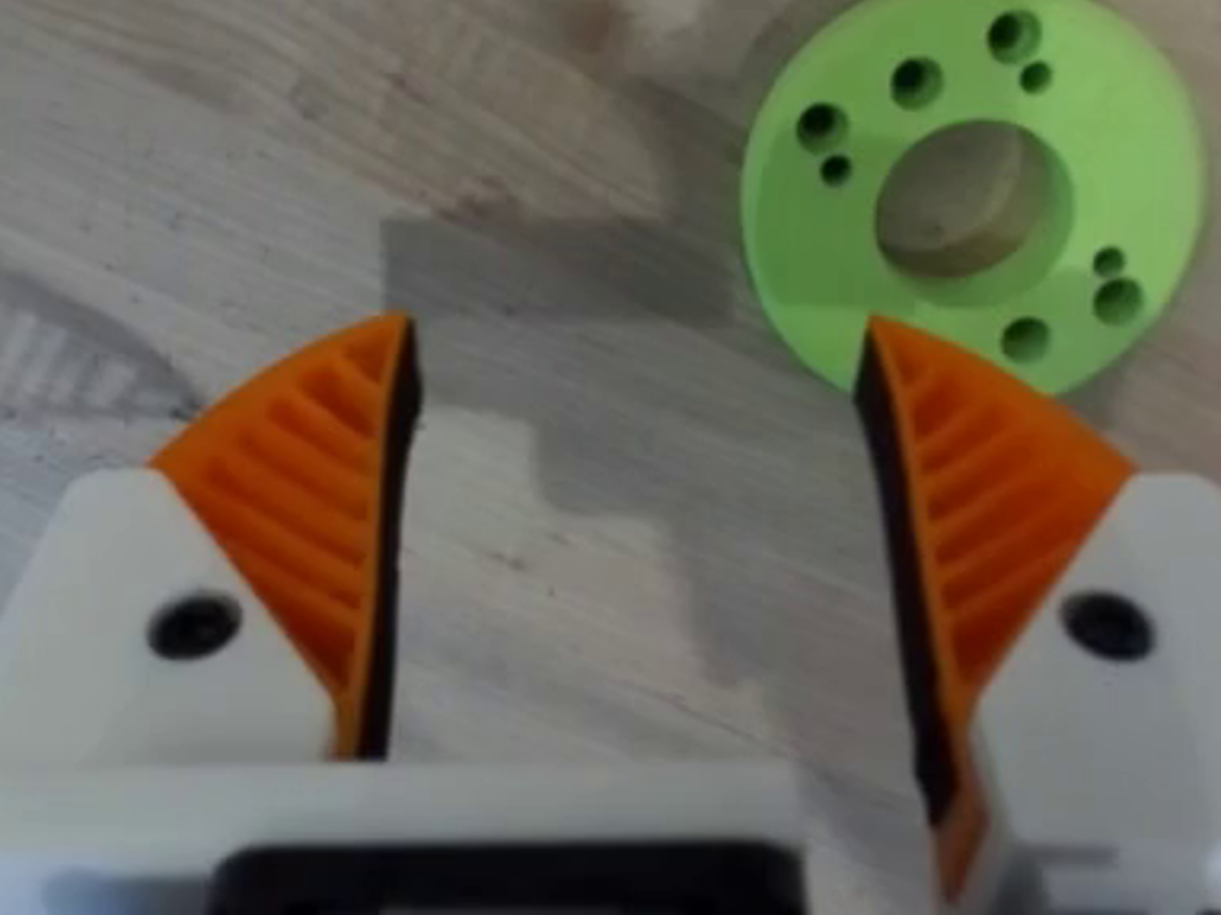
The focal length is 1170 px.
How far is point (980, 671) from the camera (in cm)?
10.1
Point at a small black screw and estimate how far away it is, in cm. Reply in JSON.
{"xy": [1107, 626], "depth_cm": 10.2}
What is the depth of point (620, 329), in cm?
25.7
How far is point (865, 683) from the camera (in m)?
0.290
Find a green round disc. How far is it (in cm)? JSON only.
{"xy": [980, 52], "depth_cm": 21.4}
